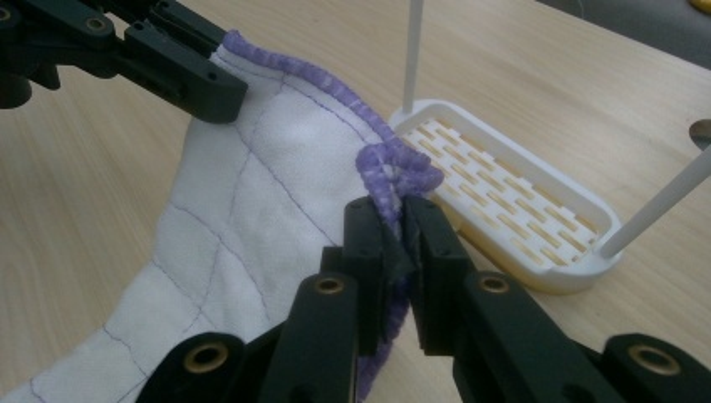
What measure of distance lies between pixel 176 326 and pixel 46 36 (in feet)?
0.483

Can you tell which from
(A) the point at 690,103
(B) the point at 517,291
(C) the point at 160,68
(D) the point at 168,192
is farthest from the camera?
(A) the point at 690,103

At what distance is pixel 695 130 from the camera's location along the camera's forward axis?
0.947 feet

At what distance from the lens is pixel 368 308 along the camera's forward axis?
7.4 cm

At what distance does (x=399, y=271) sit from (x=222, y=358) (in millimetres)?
40

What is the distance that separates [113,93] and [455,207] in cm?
32.3

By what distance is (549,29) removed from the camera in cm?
37.0

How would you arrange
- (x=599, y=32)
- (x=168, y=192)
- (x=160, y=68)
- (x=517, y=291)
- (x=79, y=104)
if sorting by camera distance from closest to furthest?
(x=517, y=291), (x=160, y=68), (x=168, y=192), (x=79, y=104), (x=599, y=32)

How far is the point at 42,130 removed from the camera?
1.017ft

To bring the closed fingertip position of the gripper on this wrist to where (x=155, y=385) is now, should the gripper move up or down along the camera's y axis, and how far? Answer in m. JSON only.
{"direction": "down", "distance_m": 0.019}

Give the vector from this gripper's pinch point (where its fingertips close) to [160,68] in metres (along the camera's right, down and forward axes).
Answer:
(-0.076, -0.053, 0.013)

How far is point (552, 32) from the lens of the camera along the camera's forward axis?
1.206ft

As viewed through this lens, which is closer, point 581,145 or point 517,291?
point 517,291

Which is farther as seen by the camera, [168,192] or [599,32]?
[599,32]

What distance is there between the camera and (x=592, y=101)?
30.5 cm

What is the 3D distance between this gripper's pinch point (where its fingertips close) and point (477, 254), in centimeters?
13.5

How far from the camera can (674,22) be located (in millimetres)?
1475

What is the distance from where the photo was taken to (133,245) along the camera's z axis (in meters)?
0.241

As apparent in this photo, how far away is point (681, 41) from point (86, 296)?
1974mm

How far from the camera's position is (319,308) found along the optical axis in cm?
6.2

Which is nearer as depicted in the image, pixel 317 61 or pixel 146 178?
pixel 146 178

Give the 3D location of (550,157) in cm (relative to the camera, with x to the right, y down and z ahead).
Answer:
(14.6, -3.3, 27.1)

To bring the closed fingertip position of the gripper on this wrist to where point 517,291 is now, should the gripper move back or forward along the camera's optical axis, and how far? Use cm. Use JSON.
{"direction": "back", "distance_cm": 4.6}

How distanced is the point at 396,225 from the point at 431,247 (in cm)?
1.8

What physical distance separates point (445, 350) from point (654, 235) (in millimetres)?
230

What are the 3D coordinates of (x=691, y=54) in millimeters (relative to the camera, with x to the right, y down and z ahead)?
(1253, -546, 1350)

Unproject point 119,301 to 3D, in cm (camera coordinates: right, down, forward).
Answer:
(-14.2, 6.0, 21.9)
